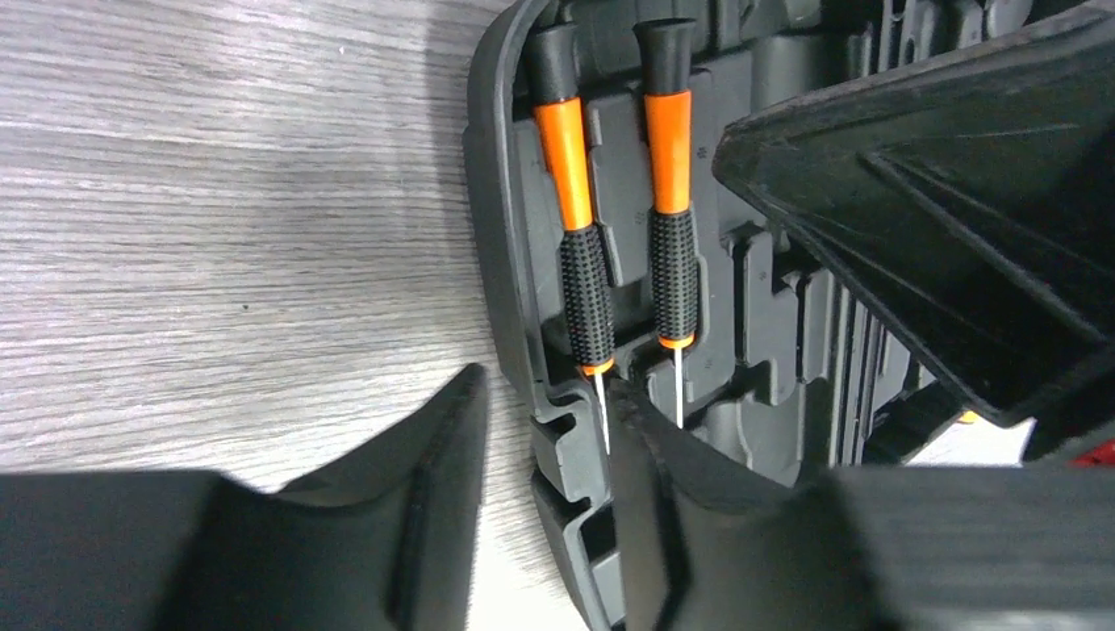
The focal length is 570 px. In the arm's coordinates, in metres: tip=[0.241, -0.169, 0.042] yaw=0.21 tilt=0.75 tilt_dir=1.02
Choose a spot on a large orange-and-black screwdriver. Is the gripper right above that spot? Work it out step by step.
Large orange-and-black screwdriver: pixel (663, 36)
Going straight down, the gripper lands at: (545, 386)
Gap right in the picture ≈ 0.032 m
Gap up in the picture ≈ 0.085 m
Picture right, in the arm's axes = (cos(yaw), sin(yaw)) = (cos(0.21), sin(0.21)) = (0.978, 0.208)
Picture up, in the arm's axes = (-sin(yaw), cos(yaw)) = (-0.208, 0.978)
Move = gap right · picture right + gap up · picture up = 0.032 · (0.978, 0.208) + 0.085 · (-0.208, 0.978) = (0.014, 0.090) m
New position = tip + move = (0.241, -0.169) + (0.014, 0.090) = (0.255, -0.079) m
Distance to move = √(0.014² + 0.090²) = 0.091 m
Lined up (within 0.02 m)? 0.091 ≥ 0.02, so no
